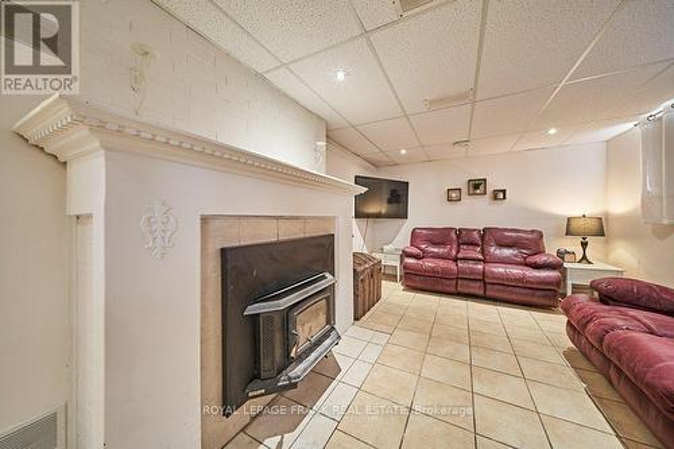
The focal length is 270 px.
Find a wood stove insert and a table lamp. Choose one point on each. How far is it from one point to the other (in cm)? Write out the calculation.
Wood stove insert: pixel (275, 314), depth ≈ 141.6 cm
Table lamp: pixel (585, 231), depth ≈ 299.9 cm
Offset across the image ≈ 306.6 cm
Depth offset = 299.9 - 141.6 = 158.3 cm
Straight-line distance = √(offset across the image² + depth offset²) = √(306.6² + 158.3²) = 345.1 cm
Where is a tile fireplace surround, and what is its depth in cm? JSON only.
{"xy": [212, 308], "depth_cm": 127.5}
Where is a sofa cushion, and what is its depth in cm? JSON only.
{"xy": [522, 277], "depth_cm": 282.6}
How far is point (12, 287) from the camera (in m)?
1.04
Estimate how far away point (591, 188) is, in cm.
321.3
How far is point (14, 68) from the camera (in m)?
1.05
